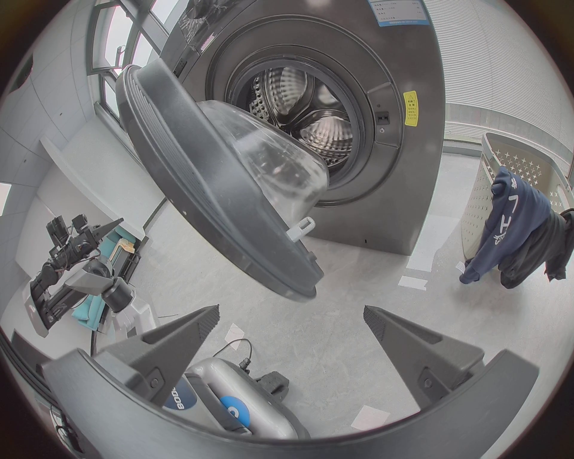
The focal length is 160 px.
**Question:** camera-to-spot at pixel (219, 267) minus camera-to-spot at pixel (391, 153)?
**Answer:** approximately 64.9 cm

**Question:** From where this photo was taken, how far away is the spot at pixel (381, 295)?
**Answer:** approximately 44.1 cm

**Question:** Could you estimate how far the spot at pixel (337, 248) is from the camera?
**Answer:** approximately 61.8 cm

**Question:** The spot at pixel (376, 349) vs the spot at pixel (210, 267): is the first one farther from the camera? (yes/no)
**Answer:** no

